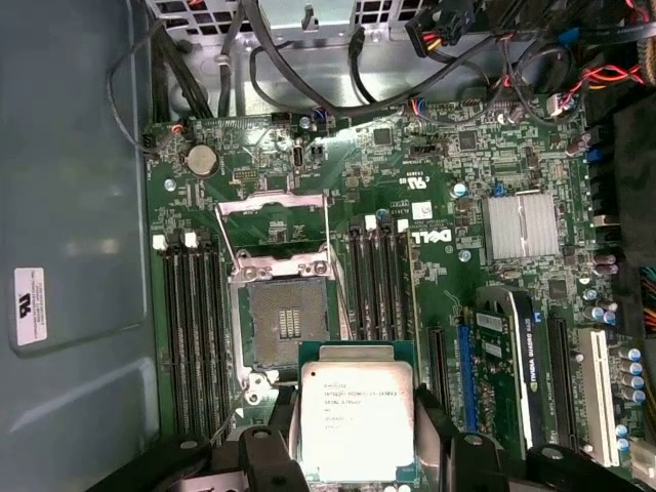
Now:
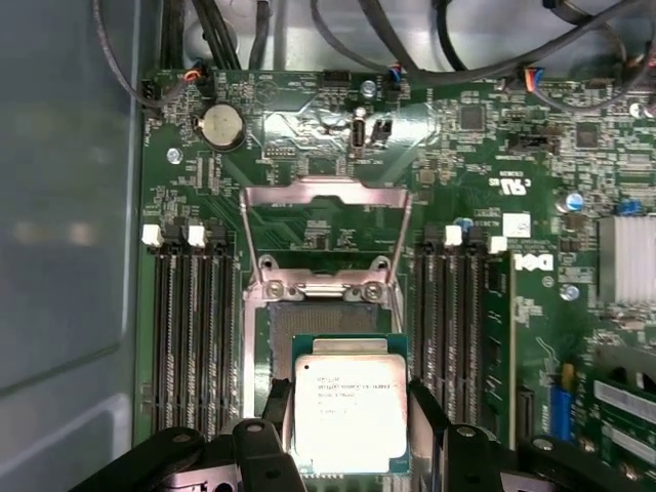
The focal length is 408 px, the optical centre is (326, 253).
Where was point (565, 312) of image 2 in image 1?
[463, 270]
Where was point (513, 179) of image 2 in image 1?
[416, 178]
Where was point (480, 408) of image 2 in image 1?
hidden
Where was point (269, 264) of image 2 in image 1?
[244, 256]
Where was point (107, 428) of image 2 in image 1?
[139, 383]
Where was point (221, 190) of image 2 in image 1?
[206, 206]
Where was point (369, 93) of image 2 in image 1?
[306, 126]
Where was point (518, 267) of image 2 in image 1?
[425, 240]
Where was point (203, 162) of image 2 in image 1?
[191, 187]
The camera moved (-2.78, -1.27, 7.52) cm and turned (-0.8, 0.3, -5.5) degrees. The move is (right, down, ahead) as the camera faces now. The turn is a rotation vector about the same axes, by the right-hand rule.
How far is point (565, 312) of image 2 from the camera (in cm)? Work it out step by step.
Match in image 1: (463, 270)
Lens distortion: small
Without the rotation = (463, 270) rotated by (0.8, -0.3, 5.5) degrees = (459, 277)
Shift in x = 459 - 565 = -106 px
Pixels from centre = 459 - 326 = 133 px
Depth = (focal length * move right - pixels from centre * move ahead) / shift = (408 * (-2.78) - 133 * 7.52) / (-106) = (-1134.24 - 1000.16) / (-106) = -2134.4 / (-106) = 20.1 cm
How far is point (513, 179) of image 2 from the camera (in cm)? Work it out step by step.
Match in image 1: (416, 178)
Lens distortion: small
Without the rotation = (416, 178) rotated by (0.8, -0.3, 5.5) degrees = (421, 181)
Shift in x = 421 - 513 = -92 px
Pixels from centre = 421 - 326 = 95 px
Depth = (focal length * move right - pixels from centre * move ahead) / shift = (408 * (-2.78) - 95 * 7.52) / (-92) = (-1134.24 - 714.4) / (-92) = -1848.64 / (-92) = 20.1 cm
